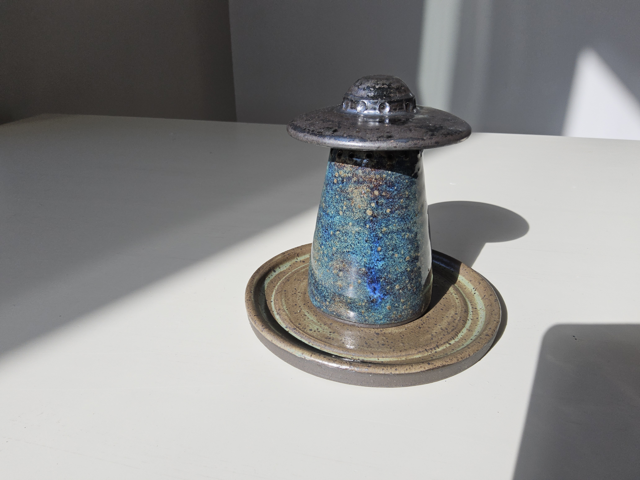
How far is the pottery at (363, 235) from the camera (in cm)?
23.1
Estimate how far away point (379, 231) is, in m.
0.17
